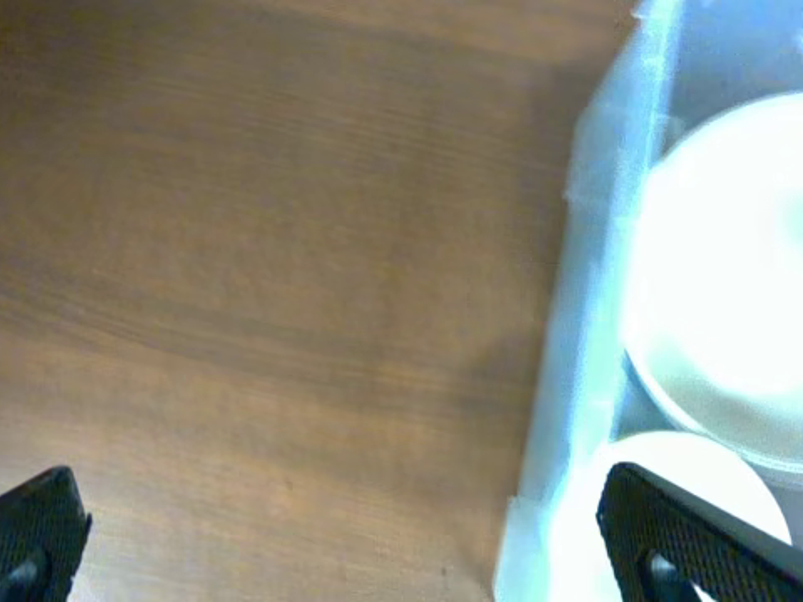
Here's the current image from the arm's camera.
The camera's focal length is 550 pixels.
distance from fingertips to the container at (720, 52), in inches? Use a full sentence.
The distance from the fingertips to the container at (720, 52) is 14 in.

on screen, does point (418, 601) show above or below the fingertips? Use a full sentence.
In the shot, point (418, 601) is below the fingertips.

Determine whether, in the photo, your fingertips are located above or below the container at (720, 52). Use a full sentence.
In the photo, the fingertips are below the container at (720, 52).

